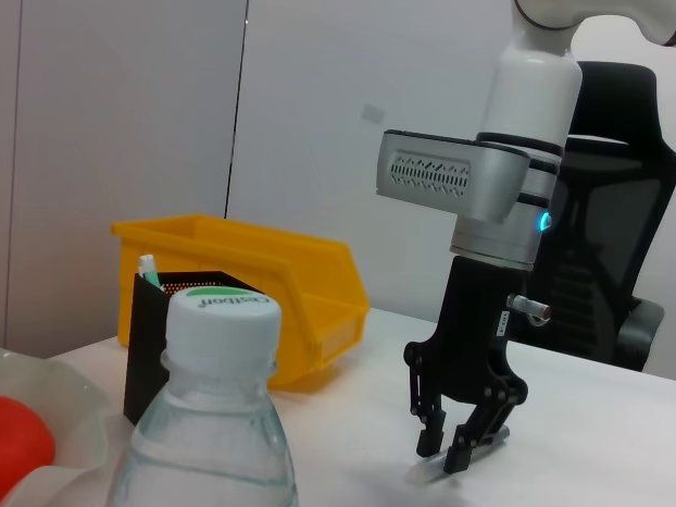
### I'd like the distance from the camera to pixel (221, 333).
[A] 6.8 inches
[B] 3.9 inches
[C] 11.9 inches
[D] 20.7 inches
A

### When you look at this photo, can you tell me which of the two, pixel (483, 454) or pixel (371, 32), is positioned farther away from the camera that took it?
[A] pixel (483, 454)
[B] pixel (371, 32)
B

### What's the spatial distance between pixel (371, 32) and the bottle cap near (221, 309)?
[A] 29.9 inches
[B] 14.3 inches
[C] 62.4 inches
A

